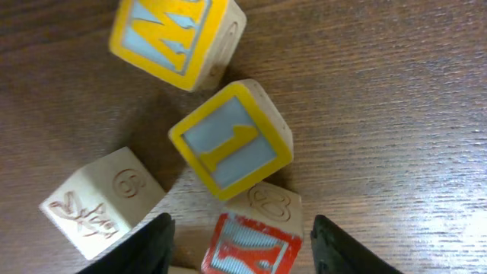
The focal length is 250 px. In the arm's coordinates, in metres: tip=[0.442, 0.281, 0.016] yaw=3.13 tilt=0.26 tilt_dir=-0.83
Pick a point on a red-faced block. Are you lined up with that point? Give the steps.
Red-faced block: pixel (257, 236)
Spot straight below the gripper: (240, 226)
Error right in the image ≈ 0.008 m
Error up in the image ≈ 0.002 m
Image right, in the arm's axes = (cos(yaw), sin(yaw)) = (cos(3.13), sin(3.13)) = (-1.000, 0.012)
Image up, in the arm's axes = (-sin(yaw), cos(yaw)) = (-0.012, -1.000)
Move = error right × image right + error up × image up = 0.008 × (-1.000, 0.012) + 0.002 × (-0.012, -1.000) = (-0.008, -0.002) m
Target = tip + move = (0.442, 0.281) + (-0.008, -0.002) = (0.434, 0.279) m
Length of the move = √((-0.008)² + (-0.002)²) = 0.008 m
Lined up (within 0.02 m)? 0.008 < 0.02, so yes
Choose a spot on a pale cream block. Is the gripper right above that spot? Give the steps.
Pale cream block: pixel (105, 198)
Spot straight below the gripper: (240, 226)
Error right in the image ≈ -0.053 m
Error up in the image ≈ 0.009 m
Image right, in the arm's axes = (cos(yaw), sin(yaw)) = (cos(3.13), sin(3.13)) = (-1.000, 0.012)
Image up, in the arm's axes = (-sin(yaw), cos(yaw)) = (-0.012, -1.000)
Move = error right × image right + error up × image up = -0.053 × (-1.000, 0.012) + 0.009 × (-0.012, -1.000) = (0.053, -0.010) m
Target = tip + move = (0.442, 0.281) + (0.053, -0.010) = (0.495, 0.271) m
Length of the move = √(0.053² + (-0.010)²) = 0.054 m
Lined up (within 0.02 m)? 0.054 ≥ 0.02, so no
